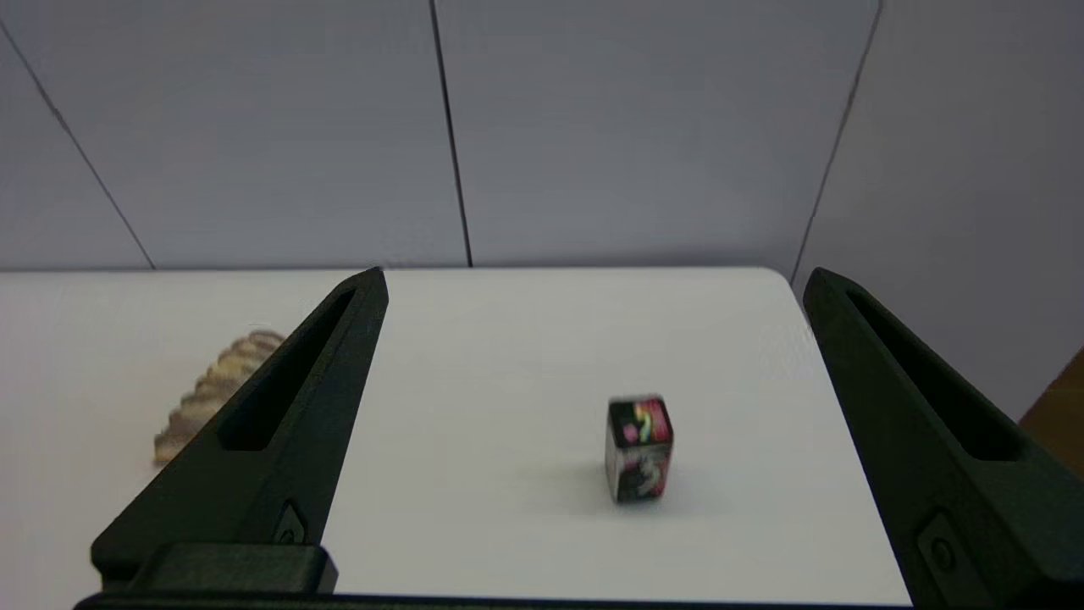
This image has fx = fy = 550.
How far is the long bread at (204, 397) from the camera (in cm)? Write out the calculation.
Actual size ~ 14.3 cm
Edges: (154, 451), (268, 329)
Size in the image = sqrt((268 - 154)**2 + (451 - 329)**2) = 167 px
Distance from the camera = focal length * actual size / size in the image = 550 * 14.3 / 167 = 47.1 cm
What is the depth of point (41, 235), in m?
0.645
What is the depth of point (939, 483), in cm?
8.1
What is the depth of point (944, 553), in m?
0.080
